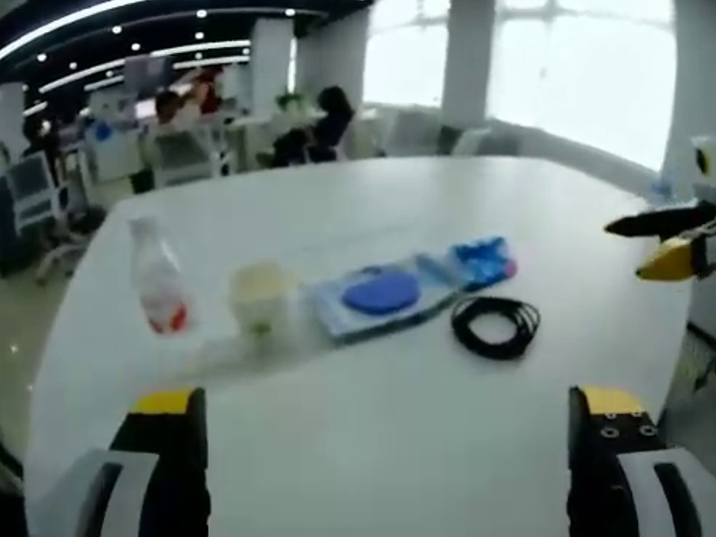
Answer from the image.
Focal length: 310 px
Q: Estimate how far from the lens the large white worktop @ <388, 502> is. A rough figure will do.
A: I'd say 19 cm.
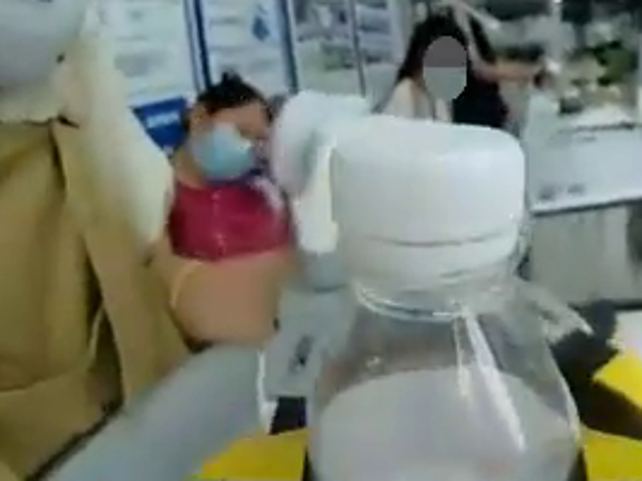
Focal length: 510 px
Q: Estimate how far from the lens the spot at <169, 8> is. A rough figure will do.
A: I'd say 172 cm.
